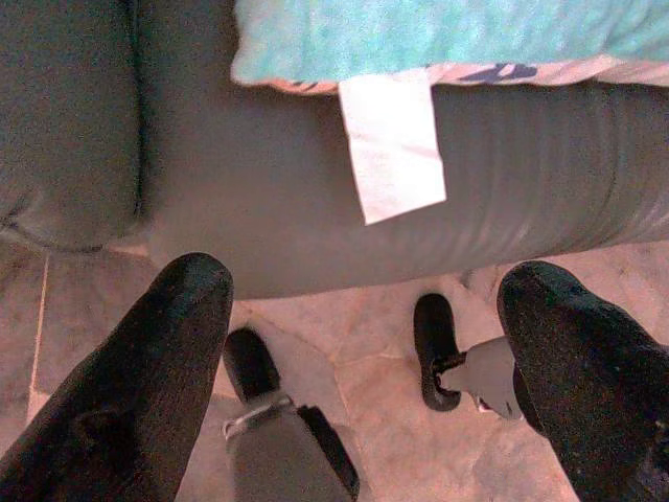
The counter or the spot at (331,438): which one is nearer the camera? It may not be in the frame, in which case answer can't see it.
can't see it

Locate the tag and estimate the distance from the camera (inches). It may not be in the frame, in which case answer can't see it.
(391,146), 7.8 inches

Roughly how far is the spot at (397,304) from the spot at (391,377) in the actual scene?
It comes to 4.6 inches.

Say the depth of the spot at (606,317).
It's roughly 2.9 inches from the lens.

